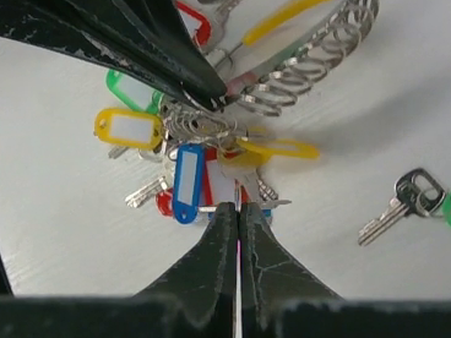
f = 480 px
Suppose two copies of the green-tagged key @ (132, 93) slid sideways at the same speed in opposite directions. Which way, right or left, is the one that exits the photo first going?
1) right
2) left
Answer:
2
If someone blew on the yellow tag @ (128, 127) from the side facing away from the middle of the photo, which way would it drift in the image, right or left?
1) left
2) right
Answer:
2
In a per-half count of items, which half's total, left or right, does the green-tagged key @ (132, 93) not add to?
1) left
2) right
Answer:
2
